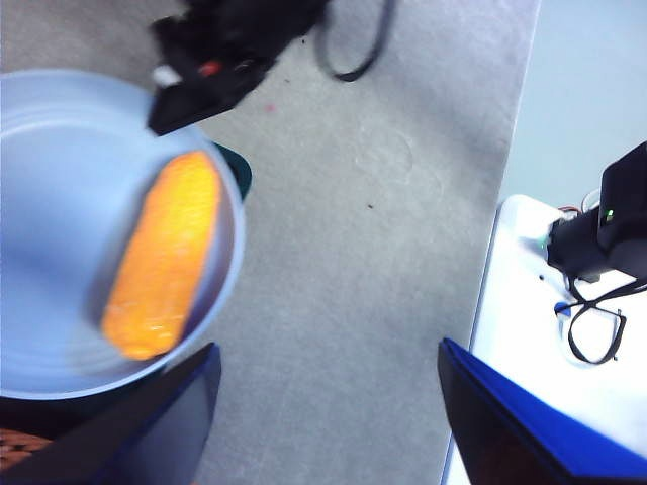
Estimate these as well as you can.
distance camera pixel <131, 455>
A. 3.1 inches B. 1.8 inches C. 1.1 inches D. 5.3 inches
A
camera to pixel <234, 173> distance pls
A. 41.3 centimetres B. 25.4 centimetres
A
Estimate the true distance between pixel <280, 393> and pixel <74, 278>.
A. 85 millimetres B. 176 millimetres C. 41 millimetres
B
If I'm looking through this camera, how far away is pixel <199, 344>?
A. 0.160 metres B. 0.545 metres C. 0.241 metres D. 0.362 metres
D
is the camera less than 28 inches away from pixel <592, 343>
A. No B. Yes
B
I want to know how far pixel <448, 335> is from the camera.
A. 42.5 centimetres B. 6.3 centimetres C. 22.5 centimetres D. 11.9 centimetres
A
